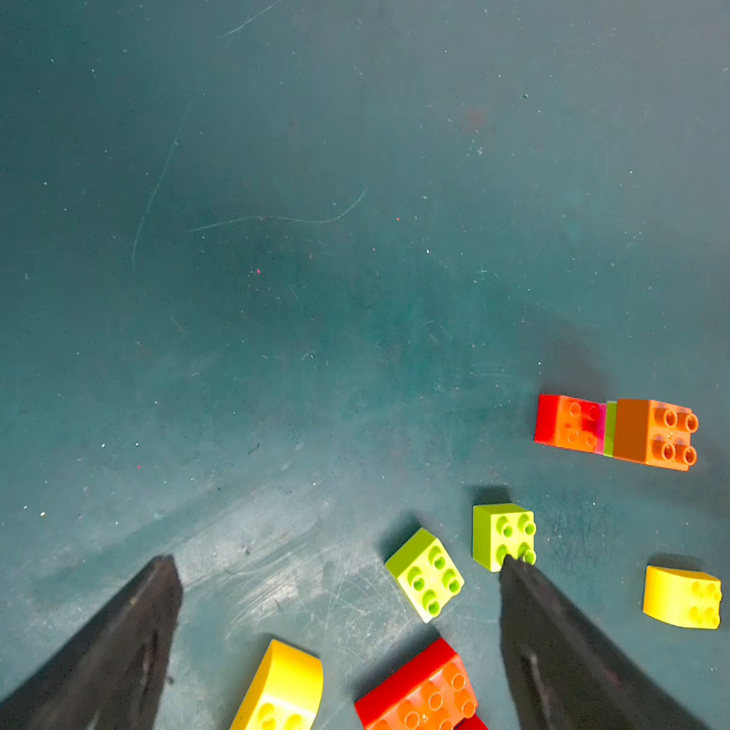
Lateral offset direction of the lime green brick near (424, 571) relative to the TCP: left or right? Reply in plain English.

Right, no doubt.

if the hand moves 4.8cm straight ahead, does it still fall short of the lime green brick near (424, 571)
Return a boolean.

True

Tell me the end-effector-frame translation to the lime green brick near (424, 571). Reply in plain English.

You'd move 4.6cm to the right, 12.1cm down and 9.4cm forward.

